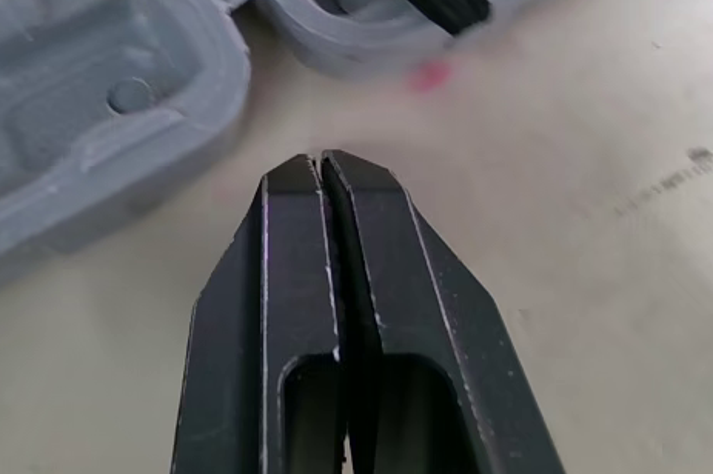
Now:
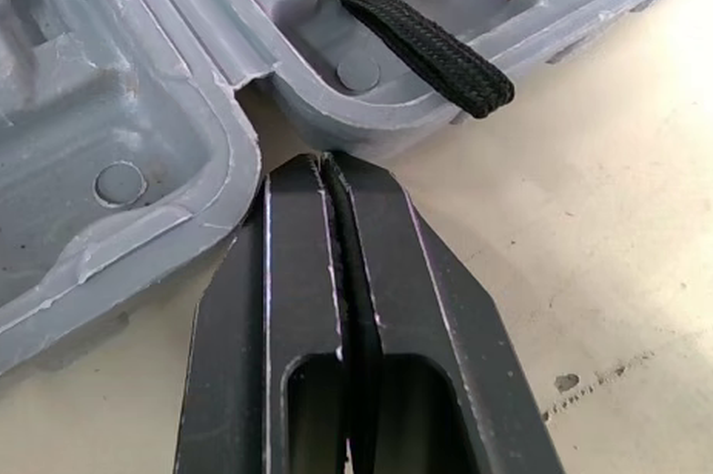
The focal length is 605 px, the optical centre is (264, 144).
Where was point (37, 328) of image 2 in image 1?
[43, 211]
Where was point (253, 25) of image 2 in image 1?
out of view
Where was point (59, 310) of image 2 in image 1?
[61, 196]
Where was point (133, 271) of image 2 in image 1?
[127, 166]
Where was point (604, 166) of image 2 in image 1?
[604, 97]
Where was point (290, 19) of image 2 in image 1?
out of view
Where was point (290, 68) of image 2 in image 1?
out of view
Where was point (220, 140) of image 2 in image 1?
[213, 54]
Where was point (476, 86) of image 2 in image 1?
[457, 6]
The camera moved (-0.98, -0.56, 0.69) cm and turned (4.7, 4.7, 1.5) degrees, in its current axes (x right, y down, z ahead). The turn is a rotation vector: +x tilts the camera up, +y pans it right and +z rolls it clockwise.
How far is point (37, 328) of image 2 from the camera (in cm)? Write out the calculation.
Same point in image 1: (43, 211)
Lens distortion: small
Without the rotation = (43, 211) rotated by (-4.7, -4.7, -1.5) degrees = (-16, 272)
Shift in y = 272 - 328 = -56 px
Pixels from centre = 272 - 144 = 128 px
Depth = (focal length * move down - pixels from centre * move ahead) / shift = (605 * (-0.56) - 128 * 0.69) / (-56) = (-338.8 - 88.32) / (-56) = -427.12 / (-56) = 7.6 cm
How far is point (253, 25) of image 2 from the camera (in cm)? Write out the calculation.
Same point in image 1: out of view, so can't triangulate
Depth ≈ 9.7 cm
